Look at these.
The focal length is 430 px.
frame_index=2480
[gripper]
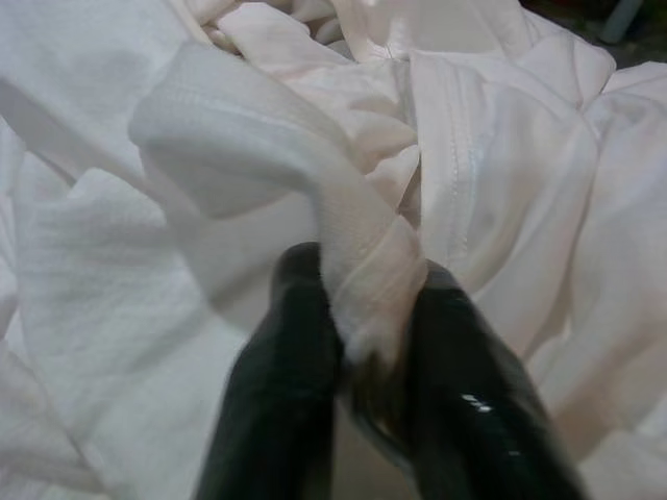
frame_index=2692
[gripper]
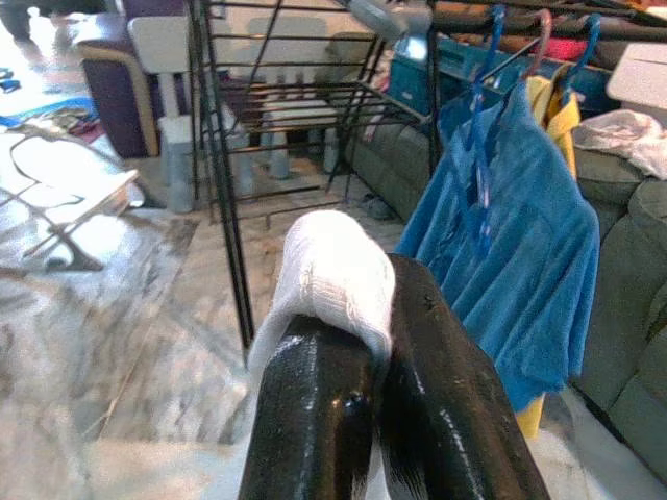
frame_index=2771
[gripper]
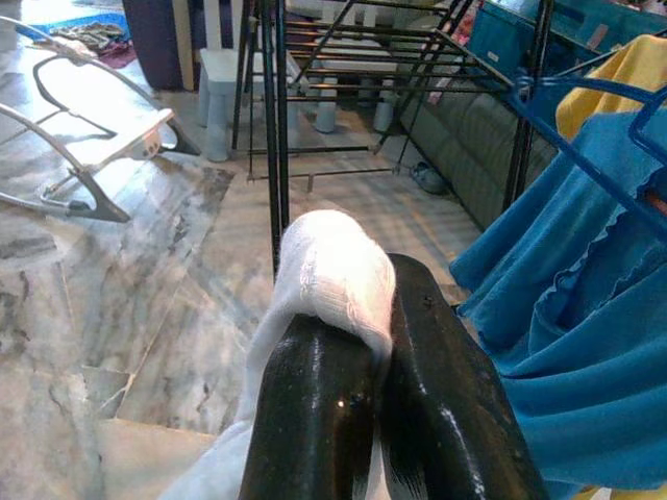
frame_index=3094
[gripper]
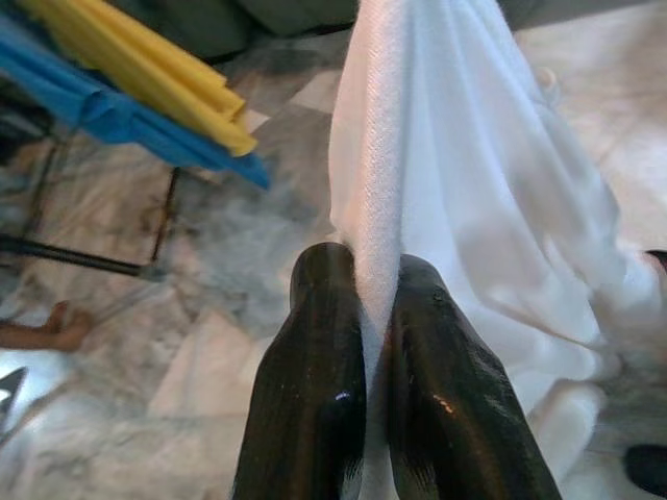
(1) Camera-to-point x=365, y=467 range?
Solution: Around 2.7 inches.
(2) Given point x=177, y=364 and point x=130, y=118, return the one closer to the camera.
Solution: Point x=130, y=118 is closer.
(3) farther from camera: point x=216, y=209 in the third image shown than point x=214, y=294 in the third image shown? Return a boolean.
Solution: True
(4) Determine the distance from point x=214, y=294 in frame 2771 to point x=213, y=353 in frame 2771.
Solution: 6.5 inches or so.
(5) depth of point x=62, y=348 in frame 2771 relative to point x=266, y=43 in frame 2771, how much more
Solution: By about 7.3 inches.
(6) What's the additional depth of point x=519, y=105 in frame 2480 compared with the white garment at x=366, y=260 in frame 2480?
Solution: Something like 2.4 inches.
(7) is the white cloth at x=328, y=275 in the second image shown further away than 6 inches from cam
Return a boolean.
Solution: False
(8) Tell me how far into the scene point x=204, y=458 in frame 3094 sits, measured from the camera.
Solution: The depth is 38.6 inches.
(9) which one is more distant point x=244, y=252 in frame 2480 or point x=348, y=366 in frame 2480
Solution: Point x=244, y=252 in frame 2480 is further.
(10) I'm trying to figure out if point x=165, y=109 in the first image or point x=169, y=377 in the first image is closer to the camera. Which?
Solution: Looks like point x=165, y=109 in the first image.
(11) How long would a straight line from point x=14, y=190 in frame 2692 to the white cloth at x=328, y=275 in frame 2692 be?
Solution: roughly 76.0 inches
